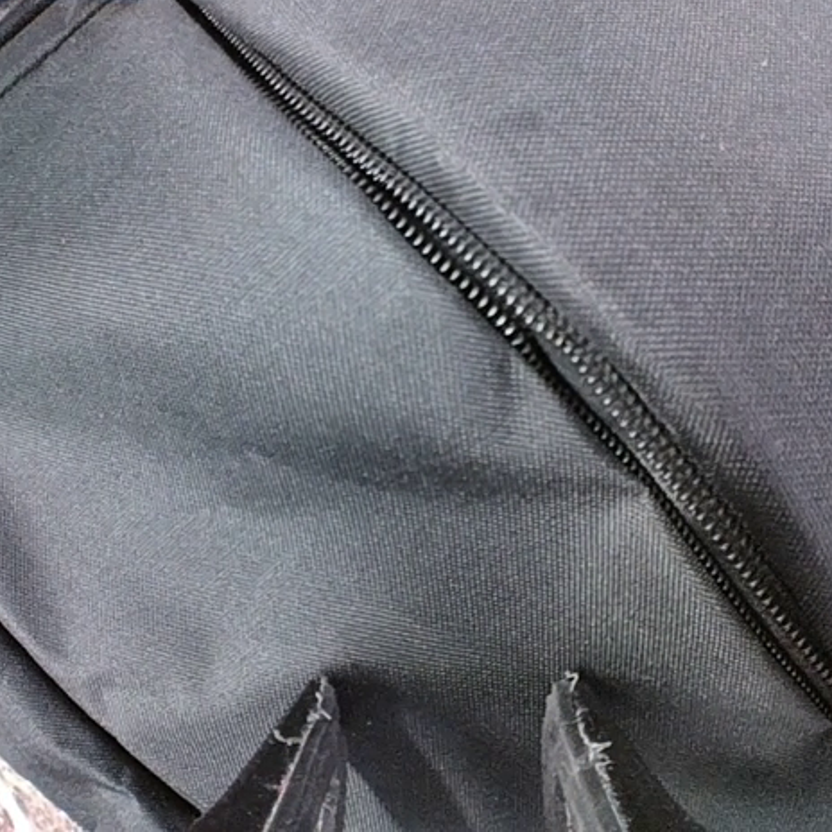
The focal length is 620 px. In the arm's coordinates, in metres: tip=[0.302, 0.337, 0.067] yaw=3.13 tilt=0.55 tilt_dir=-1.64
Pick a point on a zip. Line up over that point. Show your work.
Zip: pixel (576, 370)
Going straight down, the gripper lands at: (444, 710)
Gap right in the image ≈ 0.019 m
Gap up in the image ≈ 0.056 m
Image right, in the arm's axes = (cos(yaw), sin(yaw)) = (cos(3.13), sin(3.13)) = (-1.000, 0.012)
Image up, in the arm's axes = (-sin(yaw), cos(yaw)) = (-0.012, -1.000)
Move = gap right × image right + gap up × image up = 0.019 × (-1.000, 0.012) + 0.056 × (-0.012, -1.000) = (-0.020, -0.056) m
Goal = tip + move = (0.302, 0.337) + (-0.020, -0.056) = (0.282, 0.281) m
Length of the move = √((-0.020)² + (-0.056)²) = 0.059 m
Lined up to begin with (within 0.02 m)? 0.059 ≥ 0.02, so no
